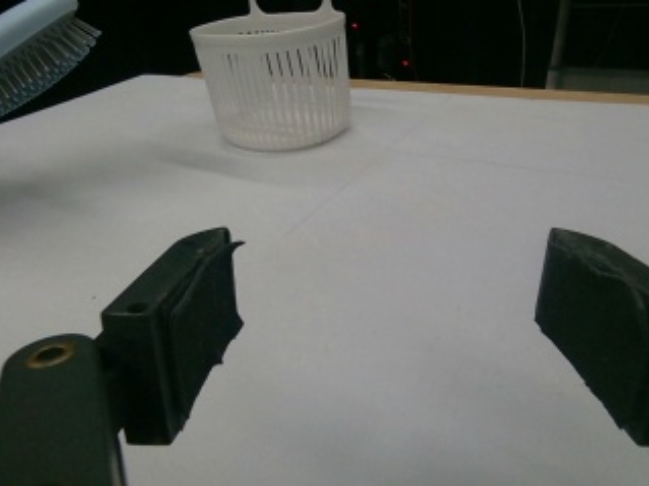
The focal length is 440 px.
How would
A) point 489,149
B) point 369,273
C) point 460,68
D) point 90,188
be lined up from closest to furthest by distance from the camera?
point 369,273 → point 489,149 → point 90,188 → point 460,68

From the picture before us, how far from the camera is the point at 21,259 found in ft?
0.948

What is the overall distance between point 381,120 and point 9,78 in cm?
28.4

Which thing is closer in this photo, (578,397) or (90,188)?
(578,397)

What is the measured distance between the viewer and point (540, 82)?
151.7 cm

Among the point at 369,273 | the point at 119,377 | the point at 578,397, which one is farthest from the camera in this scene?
the point at 369,273

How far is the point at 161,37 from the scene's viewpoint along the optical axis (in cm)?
148.1

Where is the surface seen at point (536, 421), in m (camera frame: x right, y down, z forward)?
(0.073, 0.062, 0.148)

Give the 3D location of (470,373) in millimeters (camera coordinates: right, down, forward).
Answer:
(57, 51, 169)

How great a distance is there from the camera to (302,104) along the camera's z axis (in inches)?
13.94

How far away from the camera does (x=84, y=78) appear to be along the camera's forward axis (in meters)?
1.294

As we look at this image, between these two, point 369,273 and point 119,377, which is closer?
point 119,377

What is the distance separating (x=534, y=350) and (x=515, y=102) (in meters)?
0.315

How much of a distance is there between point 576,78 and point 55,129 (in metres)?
1.573

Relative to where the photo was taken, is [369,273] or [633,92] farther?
[633,92]

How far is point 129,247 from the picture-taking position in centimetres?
28.4

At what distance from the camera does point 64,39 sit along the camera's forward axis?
0.982 ft

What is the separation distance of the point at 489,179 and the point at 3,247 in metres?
0.328

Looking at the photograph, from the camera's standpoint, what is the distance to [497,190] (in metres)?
0.279

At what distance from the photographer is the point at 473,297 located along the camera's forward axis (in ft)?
0.662

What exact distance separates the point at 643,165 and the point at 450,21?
157.8 centimetres

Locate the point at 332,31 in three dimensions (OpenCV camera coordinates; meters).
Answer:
(0.007, -0.161, 0.337)

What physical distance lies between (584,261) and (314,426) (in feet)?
0.376
